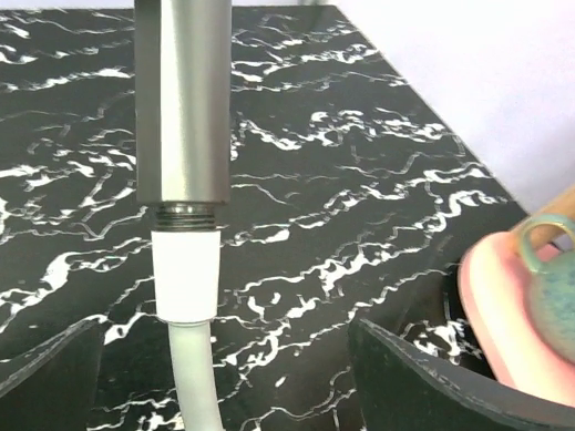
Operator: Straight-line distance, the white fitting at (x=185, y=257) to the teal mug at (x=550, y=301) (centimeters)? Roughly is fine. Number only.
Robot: 36
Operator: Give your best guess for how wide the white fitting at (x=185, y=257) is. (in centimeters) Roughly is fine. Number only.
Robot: 2
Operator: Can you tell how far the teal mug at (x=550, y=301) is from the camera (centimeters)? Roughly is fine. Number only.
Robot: 35
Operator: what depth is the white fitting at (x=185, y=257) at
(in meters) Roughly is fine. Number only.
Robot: 0.13
